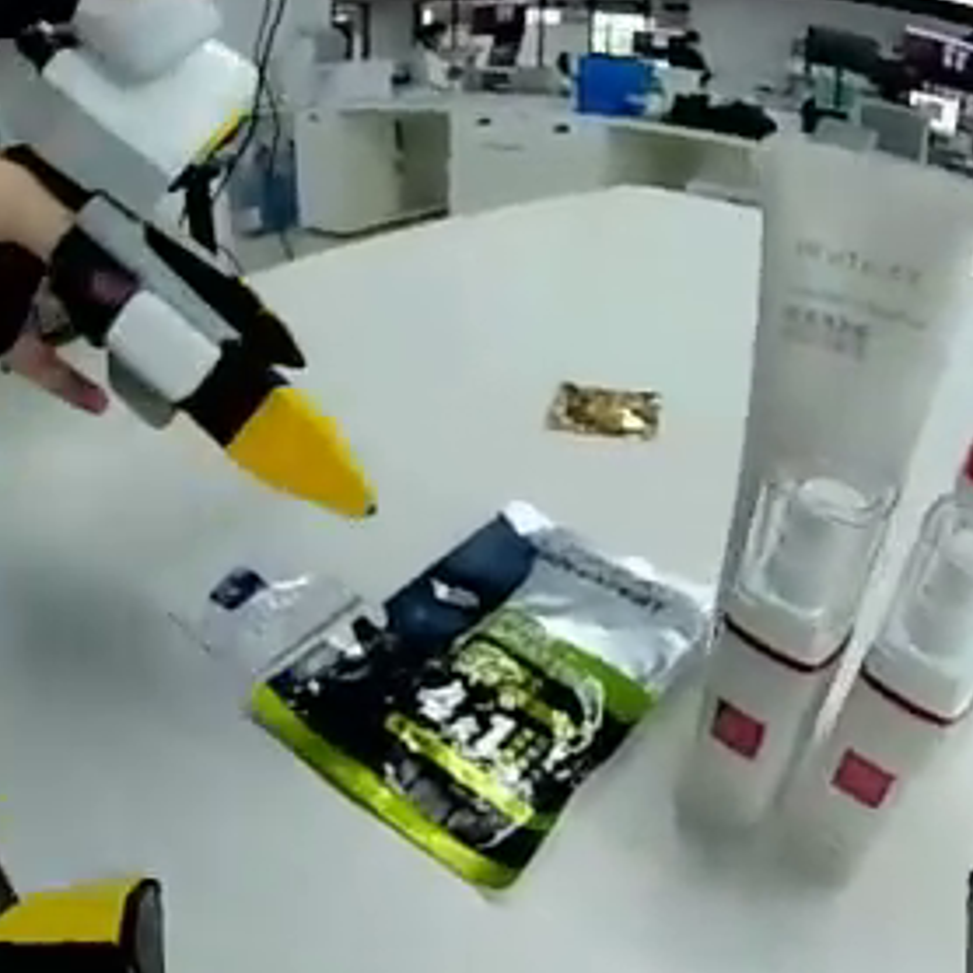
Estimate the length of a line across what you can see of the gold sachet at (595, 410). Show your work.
Real size: about 6.6 cm
Endpoints: (551, 406), (659, 417)
Size in pixels = sqrt((659 - 551)^2 + (417 - 406)^2) = 109 px
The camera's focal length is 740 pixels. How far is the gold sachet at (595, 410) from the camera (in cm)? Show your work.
Depth = focal length * real size / size in pixels = 740 * 6.6 / 109 = 44.8 cm
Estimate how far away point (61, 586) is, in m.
0.29
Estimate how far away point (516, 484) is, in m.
0.38
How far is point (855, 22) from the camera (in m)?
4.28
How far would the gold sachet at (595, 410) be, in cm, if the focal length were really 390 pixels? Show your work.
Depth = focal length * real size / size in pixels = 390 * 6.6 / 109 = 23.6 cm
